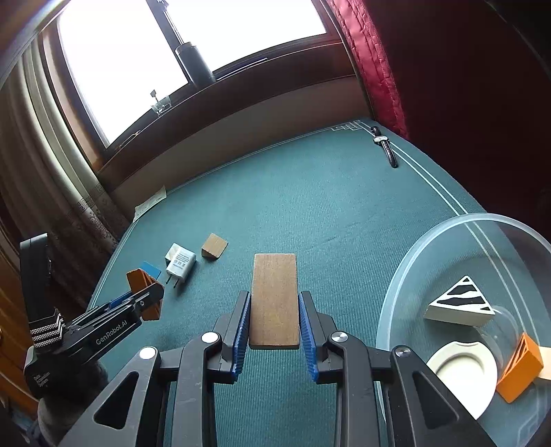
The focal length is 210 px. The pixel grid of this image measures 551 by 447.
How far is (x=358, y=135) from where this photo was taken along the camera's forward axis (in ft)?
1.295

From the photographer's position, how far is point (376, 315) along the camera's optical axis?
6.16 inches

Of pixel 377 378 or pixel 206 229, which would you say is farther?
pixel 206 229

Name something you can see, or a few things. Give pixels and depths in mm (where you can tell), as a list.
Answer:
- clear round bowl (406, 261)
- wristwatch (386, 146): 298 mm
- white round lid (461, 375)
- flat brown wooden block (274, 299): 114 mm
- dark bottle (195, 64)
- striped wedge (460, 306)

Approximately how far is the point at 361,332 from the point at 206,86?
2.276 feet

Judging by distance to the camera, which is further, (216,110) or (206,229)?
(216,110)

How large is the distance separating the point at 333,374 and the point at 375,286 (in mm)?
129

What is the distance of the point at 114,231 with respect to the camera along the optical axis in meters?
0.704

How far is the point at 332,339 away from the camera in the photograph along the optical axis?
0.252ft

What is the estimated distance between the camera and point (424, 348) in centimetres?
11.8

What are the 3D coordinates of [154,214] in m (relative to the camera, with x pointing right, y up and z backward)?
(-0.350, 0.080, -0.528)

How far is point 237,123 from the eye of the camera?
21.12 inches

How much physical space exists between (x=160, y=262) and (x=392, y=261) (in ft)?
1.173

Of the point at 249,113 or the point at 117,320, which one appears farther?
the point at 249,113

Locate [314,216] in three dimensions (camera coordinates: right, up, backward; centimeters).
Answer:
(4.9, 3.4, -27.0)

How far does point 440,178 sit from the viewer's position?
0.225m

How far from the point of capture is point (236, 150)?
58.5 centimetres

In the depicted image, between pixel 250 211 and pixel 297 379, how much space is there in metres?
0.257
